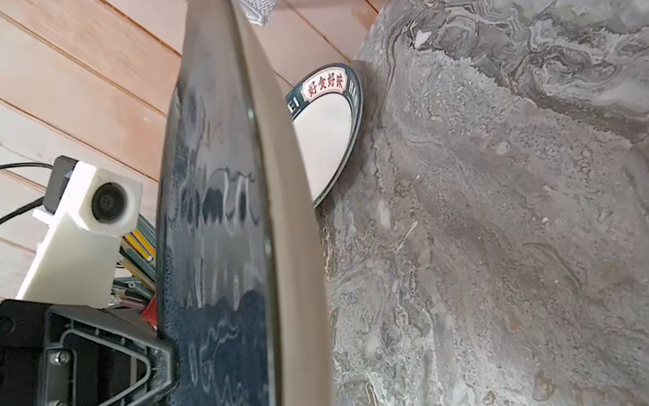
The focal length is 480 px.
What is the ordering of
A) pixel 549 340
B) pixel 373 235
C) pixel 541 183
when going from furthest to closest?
pixel 373 235, pixel 541 183, pixel 549 340

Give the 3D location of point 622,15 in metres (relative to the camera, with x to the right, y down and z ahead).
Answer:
(0.197, -0.114, 0.351)

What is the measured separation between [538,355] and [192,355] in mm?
217

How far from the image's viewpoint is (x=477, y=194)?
0.37 metres

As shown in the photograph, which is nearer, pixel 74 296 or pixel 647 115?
pixel 74 296

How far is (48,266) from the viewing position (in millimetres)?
236

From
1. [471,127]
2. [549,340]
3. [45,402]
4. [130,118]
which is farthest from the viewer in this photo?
[130,118]

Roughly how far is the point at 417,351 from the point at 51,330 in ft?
0.80

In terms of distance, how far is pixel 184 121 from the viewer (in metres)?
0.17

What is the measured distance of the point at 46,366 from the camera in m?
0.21

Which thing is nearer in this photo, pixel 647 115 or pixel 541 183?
pixel 647 115

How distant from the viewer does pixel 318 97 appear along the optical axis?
0.59 meters

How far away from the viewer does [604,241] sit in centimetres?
29.1

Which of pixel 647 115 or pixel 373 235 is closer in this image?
pixel 647 115

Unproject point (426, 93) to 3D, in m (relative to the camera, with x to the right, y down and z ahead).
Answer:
(0.092, -0.092, 0.469)

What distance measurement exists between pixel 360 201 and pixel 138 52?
303 mm

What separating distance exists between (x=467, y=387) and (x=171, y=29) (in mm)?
475

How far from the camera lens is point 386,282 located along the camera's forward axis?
402 mm

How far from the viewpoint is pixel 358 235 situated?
17.89 inches

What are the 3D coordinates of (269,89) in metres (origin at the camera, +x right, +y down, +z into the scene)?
(-0.010, -0.017, 0.082)

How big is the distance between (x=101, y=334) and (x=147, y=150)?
1.371ft

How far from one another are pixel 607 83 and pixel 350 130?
0.24m

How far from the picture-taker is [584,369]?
267 millimetres
